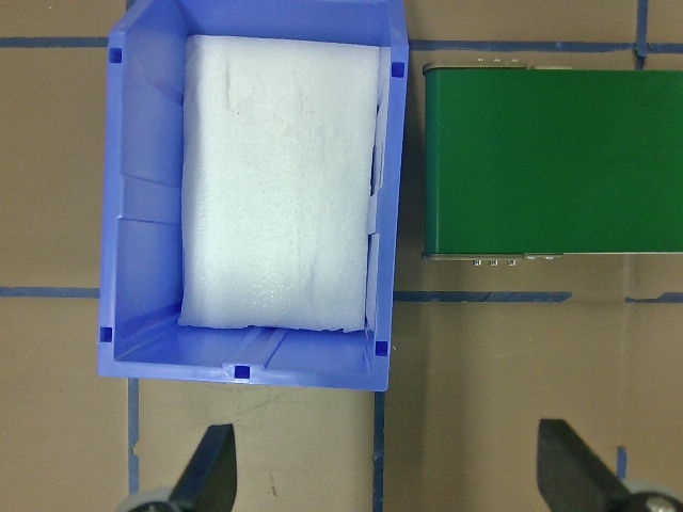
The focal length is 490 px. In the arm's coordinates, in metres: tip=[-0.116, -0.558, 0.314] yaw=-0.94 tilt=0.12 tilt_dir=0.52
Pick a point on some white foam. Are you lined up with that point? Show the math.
White foam: pixel (281, 111)
Spot straight below the gripper: (357, 323)
Offset right in the image ≈ -0.064 m
Offset up in the image ≈ 0.190 m
Image right, in the arm's axes = (cos(yaw), sin(yaw)) = (cos(-0.94), sin(-0.94)) = (0.590, -0.808)
Image up, in the arm's axes = (-sin(yaw), cos(yaw)) = (0.808, 0.590)
Move = offset right × image right + offset up × image up = -0.064 × (0.590, -0.808) + 0.190 × (0.808, 0.590) = (0.116, 0.164) m
Target = tip + move = (-0.116, -0.558) + (0.116, 0.164) = (0.000, -0.394) m
Length of the move = √(0.116² + 0.164²) = 0.201 m
Lined up (within 0.02 m)? 0.201 ≥ 0.02, so no
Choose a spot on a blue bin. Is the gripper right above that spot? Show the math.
Blue bin: pixel (143, 341)
Spot straight below the gripper: (357, 323)
Offset right in the image ≈ -0.166 m
Offset up in the image ≈ -0.002 m
Image right, in the arm's axes = (cos(yaw), sin(yaw)) = (cos(-0.94), sin(-0.94)) = (0.590, -0.808)
Image up, in the arm's axes = (-sin(yaw), cos(yaw)) = (0.808, 0.590)
Move = offset right × image right + offset up × image up = -0.166 × (0.590, -0.808) + (-0.002) × (0.808, 0.590) = (-0.100, 0.133) m
Target = tip + move = (-0.116, -0.558) + (-0.100, 0.133) = (-0.216, -0.425) m
Length of the move = √((-0.100)² + 0.133²) = 0.166 m
Lined up (within 0.02 m)? 0.166 ≥ 0.02, so no
